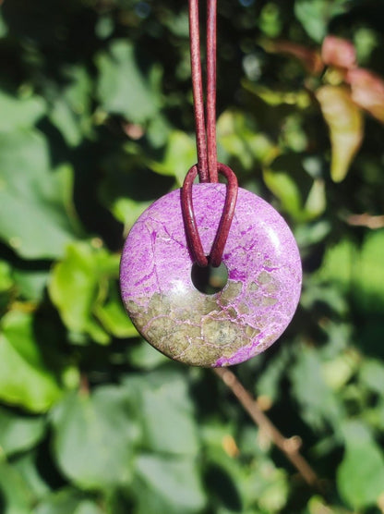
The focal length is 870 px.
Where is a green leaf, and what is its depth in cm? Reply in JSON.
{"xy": [88, 292], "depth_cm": 33.4}
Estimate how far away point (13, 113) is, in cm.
35.4
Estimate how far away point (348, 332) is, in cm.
41.5
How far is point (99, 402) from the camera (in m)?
0.361
